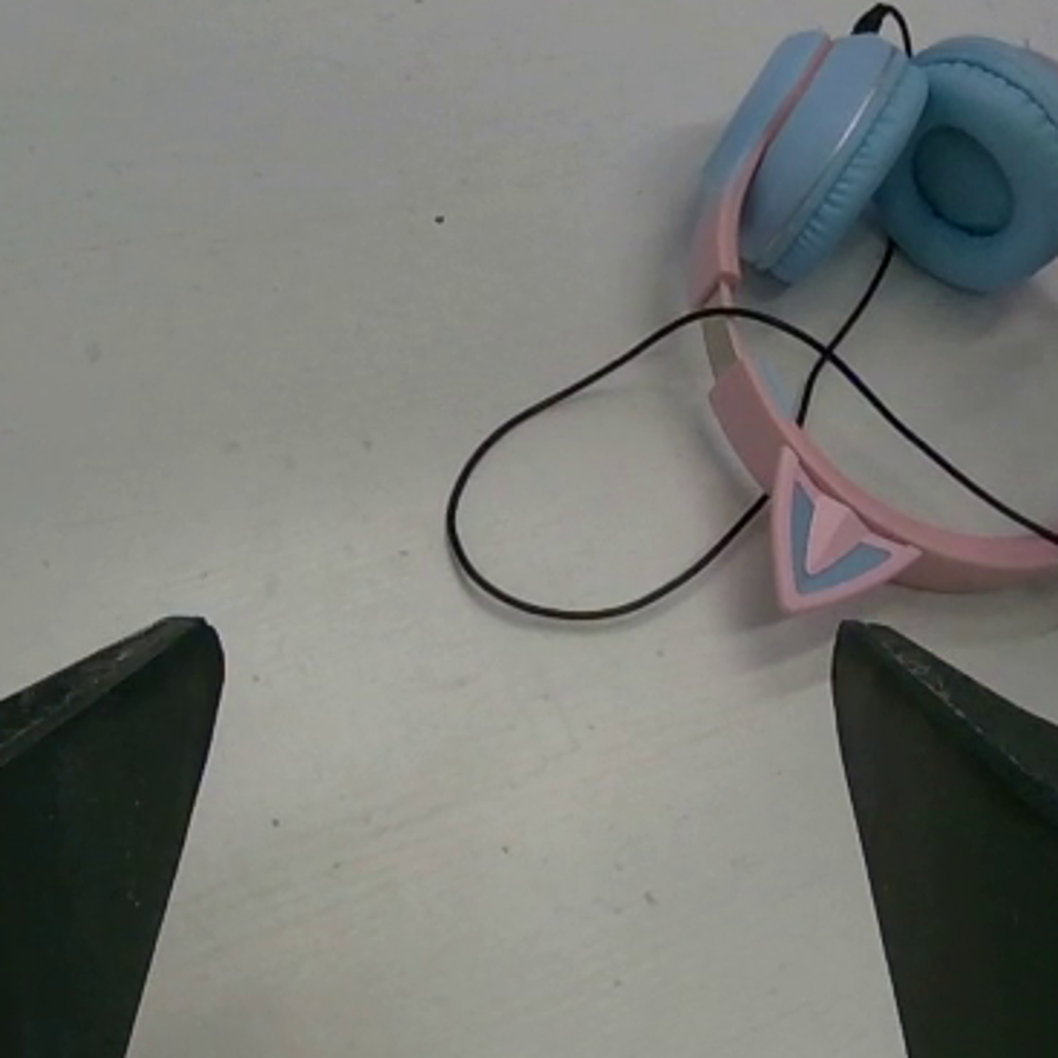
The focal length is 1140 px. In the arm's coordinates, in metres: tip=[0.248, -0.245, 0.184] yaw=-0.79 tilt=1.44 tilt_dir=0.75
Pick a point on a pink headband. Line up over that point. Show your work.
Pink headband: pixel (843, 540)
Spot straight below the gripper: (386, 923)
Gap right in the image ≈ 0.122 m
Gap up in the image ≈ 0.109 m
Image right, in the arm's axes = (cos(yaw), sin(yaw)) = (cos(-0.79), sin(-0.79)) = (0.704, -0.710)
Image up, in the arm's axes = (-sin(yaw), cos(yaw)) = (0.710, 0.704)
Move = gap right × image right + gap up × image up = 0.122 × (0.704, -0.710) + 0.109 × (0.710, 0.704) = (0.163, -0.010) m
New position = tip + move = (0.248, -0.245) + (0.163, -0.010) = (0.411, -0.255) m
Length of the move = √(0.163² + (-0.010)²) = 0.163 m
Lined up to begin with (within 0.02 m)? 0.163 ≥ 0.02, so no
